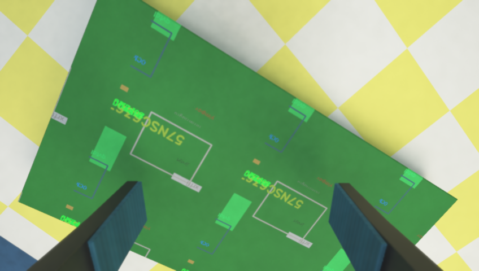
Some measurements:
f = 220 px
[INFO] TCP correction for the box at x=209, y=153: left by 1.6 cm and up by 1.7 cm
[INFO] the spot at x=449, y=40 lateral side vs the fingertips: right
[INFO] tool tip to the spot at x=341, y=108: 9.2 cm
[INFO] the spot at x=60, y=223 left/right of gripper: left
[INFO] end effector advance needed to reach the box: 2.1 cm
[INFO] the spot at x=60, y=223 depth from viewpoint: 16.5 cm
